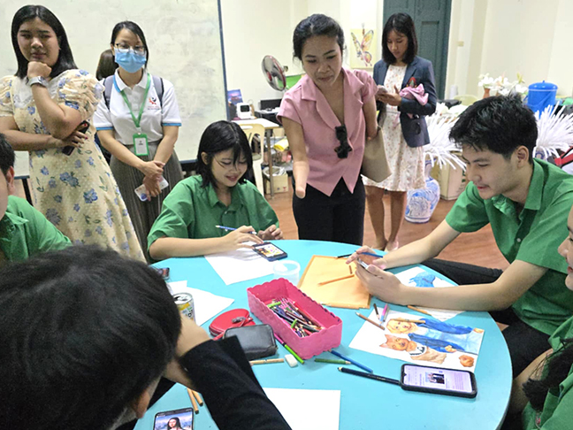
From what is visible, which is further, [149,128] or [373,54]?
[373,54]

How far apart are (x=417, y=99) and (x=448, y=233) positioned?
1460mm

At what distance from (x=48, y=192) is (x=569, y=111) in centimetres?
468

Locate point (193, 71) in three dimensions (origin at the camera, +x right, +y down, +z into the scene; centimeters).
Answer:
(-72, -112, 350)

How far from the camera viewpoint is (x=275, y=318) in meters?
1.08

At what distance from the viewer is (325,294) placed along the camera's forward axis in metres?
1.29

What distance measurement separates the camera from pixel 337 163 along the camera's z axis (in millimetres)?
2028

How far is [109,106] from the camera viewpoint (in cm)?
238

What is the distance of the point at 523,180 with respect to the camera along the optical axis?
1327 mm

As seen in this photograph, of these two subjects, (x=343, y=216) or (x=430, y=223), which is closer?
(x=343, y=216)

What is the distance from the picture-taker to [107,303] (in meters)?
0.53

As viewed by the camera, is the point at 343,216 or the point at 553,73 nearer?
the point at 343,216

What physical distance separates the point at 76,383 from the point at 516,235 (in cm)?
136

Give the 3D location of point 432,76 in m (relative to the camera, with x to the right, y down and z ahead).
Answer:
(0.97, -0.91, 2.86)

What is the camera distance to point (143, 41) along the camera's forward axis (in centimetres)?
230

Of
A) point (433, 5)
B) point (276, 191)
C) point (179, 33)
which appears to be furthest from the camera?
point (433, 5)

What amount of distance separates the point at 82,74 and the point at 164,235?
32.5 inches

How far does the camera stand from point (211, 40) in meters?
3.46

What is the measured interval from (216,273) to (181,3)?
2627mm

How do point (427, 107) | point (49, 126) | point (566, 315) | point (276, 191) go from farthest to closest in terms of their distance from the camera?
point (276, 191) > point (427, 107) > point (49, 126) > point (566, 315)

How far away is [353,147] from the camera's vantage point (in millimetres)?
2050

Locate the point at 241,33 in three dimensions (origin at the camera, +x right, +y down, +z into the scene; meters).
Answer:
(-0.59, -2.45, 6.01)

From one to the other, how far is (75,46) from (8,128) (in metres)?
1.64
